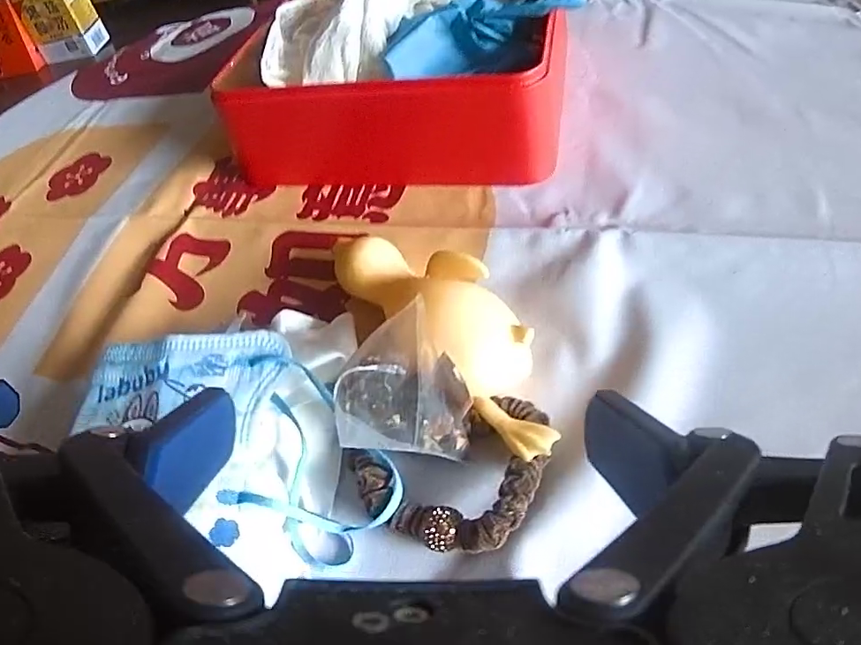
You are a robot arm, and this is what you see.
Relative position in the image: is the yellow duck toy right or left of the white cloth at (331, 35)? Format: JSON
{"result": "right"}
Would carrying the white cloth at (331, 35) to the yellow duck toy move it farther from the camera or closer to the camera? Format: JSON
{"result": "closer"}
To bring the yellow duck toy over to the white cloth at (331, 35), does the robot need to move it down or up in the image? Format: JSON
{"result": "up"}
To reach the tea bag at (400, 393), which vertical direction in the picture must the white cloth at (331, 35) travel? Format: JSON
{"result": "down"}
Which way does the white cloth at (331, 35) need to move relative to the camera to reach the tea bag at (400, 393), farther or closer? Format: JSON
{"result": "closer"}
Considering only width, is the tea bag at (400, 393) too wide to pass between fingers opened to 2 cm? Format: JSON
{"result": true}
